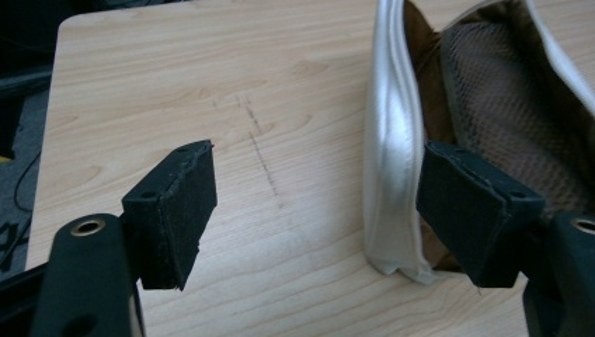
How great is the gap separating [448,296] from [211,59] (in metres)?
0.28

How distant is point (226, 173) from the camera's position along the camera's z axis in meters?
0.22

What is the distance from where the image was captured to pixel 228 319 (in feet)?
0.54

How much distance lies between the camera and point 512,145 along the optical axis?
0.17m

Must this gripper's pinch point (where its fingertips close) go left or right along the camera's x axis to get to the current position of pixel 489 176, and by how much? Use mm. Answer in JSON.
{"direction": "right", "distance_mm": 45}

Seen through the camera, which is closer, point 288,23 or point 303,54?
point 303,54

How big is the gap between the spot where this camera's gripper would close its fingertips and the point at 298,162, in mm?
124

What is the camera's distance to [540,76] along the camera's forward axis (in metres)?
0.18

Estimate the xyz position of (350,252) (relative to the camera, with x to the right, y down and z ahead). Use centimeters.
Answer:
(3.3, 5.2, 19.1)

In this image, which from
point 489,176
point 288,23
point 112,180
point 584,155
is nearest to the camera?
point 489,176

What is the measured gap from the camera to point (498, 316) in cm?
17.2

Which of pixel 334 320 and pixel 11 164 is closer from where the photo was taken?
pixel 334 320

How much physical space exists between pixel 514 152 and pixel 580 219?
0.372 feet

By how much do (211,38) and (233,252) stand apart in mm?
246

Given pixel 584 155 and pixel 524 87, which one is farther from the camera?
pixel 524 87

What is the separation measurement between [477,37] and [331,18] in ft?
0.63

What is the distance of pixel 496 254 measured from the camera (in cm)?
7.3

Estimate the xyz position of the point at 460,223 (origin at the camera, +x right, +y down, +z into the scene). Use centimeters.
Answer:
(4.5, 1.5, 8.4)

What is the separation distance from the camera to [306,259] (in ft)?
0.61

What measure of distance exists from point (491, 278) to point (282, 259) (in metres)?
0.13

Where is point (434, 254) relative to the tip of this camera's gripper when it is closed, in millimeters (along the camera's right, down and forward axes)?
(61, 46, 38)

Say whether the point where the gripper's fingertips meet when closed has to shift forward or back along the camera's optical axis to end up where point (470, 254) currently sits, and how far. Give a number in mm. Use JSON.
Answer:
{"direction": "back", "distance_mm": 28}

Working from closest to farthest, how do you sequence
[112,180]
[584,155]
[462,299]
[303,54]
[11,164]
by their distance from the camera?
[584,155] → [462,299] → [112,180] → [303,54] → [11,164]

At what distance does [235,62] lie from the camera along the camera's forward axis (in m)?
0.30

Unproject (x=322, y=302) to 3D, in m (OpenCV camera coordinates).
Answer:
(0.014, 0.075, 0.171)

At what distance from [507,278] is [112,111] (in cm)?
28.4

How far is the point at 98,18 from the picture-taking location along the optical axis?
13.50 inches
